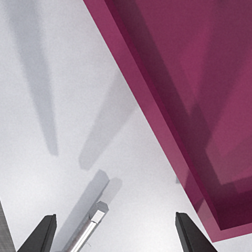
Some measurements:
Is point [23, 52] set back farther from the camera than point [127, 239]? Yes or no? -> No.
Are the camera and point [72, 229] separated by more than 13cm? Yes or no? -> Yes.
Can you tell if point [40, 66] is closer to the camera than point [66, 250]? Yes or no? -> Yes.
